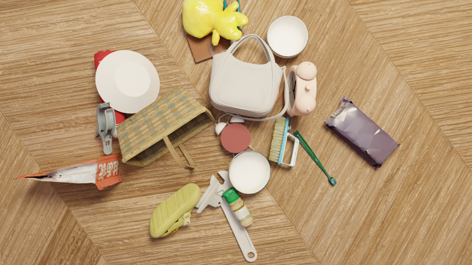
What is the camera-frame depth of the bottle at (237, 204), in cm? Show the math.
Edges: (227, 189), (249, 225)
Actual size across the view ~ 11.6 cm
Size in pixels = sqrt((249 - 227)**2 + (225 - 189)**2) = 42 px
Focal length ~ 340 px
Distance = focal length * actual size / size in pixels = 340 * 11.6 / 42 = 93.9 cm
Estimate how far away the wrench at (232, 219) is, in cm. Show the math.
Edges: (217, 172), (250, 262)
Actual size across the view ~ 27.3 cm
Size in pixels = sqrt((250 - 217)**2 + (262 - 172)**2) = 96 px
Distance = focal length * actual size / size in pixels = 340 * 27.3 / 96 = 96.7 cm
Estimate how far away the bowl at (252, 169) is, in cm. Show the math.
Edges: (249, 150), (249, 194)
Actual size across the view ~ 12.2 cm
Size in pixels = 194 - 150 = 44 px
Distance = focal length * actual size / size in pixels = 340 * 12.2 / 44 = 94.3 cm
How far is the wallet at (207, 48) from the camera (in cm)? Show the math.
Edges: (188, 43), (230, 43)
Actual size across the view ~ 12.0 cm
Size in pixels = 230 - 188 = 42 px
Distance = focal length * actual size / size in pixels = 340 * 12.0 / 42 = 97.1 cm
